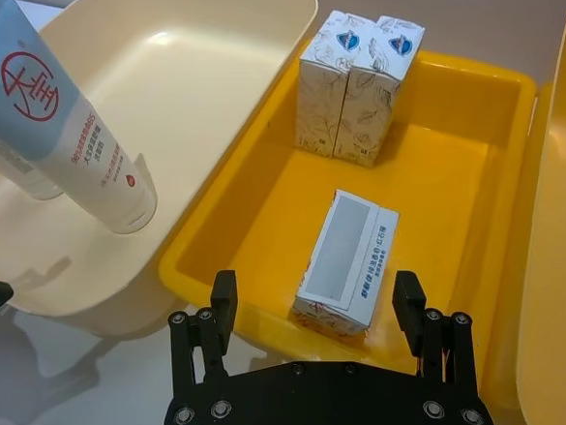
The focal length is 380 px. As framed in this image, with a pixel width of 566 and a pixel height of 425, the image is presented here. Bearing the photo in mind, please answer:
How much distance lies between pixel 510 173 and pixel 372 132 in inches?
3.93

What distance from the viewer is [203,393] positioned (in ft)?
0.379

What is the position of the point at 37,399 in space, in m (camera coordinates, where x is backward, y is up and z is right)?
(-0.265, -0.128, -0.169)

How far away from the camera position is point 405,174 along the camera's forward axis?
31.8 cm

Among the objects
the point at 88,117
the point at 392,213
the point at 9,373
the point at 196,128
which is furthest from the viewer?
the point at 196,128

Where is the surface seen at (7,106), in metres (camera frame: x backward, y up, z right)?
(-0.200, 0.055, -0.144)

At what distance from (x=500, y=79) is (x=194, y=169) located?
260mm

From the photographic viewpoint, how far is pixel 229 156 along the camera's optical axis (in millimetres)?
258

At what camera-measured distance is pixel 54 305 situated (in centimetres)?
29.2

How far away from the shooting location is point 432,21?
0.338 metres

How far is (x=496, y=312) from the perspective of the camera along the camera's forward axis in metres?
0.183

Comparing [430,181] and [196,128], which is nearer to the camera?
[430,181]

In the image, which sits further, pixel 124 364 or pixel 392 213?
pixel 124 364

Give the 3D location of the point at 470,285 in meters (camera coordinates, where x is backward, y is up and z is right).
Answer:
(-0.217, -0.042, 0.109)

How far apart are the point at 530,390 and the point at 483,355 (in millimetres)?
91

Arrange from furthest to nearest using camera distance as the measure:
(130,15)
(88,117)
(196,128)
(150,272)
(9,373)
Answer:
(130,15) → (196,128) → (9,373) → (88,117) → (150,272)

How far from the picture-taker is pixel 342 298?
0.552ft

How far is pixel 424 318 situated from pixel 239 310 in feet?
0.326

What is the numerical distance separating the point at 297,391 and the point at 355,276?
70 millimetres

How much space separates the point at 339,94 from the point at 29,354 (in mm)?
293

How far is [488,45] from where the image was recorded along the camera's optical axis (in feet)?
1.092

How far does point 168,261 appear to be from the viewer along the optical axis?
223 millimetres

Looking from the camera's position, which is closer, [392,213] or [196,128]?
[392,213]
